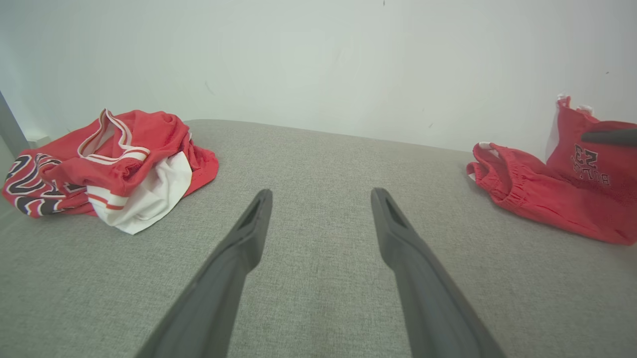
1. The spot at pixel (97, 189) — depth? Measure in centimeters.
20.8
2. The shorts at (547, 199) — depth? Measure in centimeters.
26.6
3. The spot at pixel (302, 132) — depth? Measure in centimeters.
45.7
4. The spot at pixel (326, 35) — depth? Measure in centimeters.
53.2
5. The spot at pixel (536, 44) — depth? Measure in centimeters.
50.5
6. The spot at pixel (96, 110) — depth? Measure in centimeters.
65.0
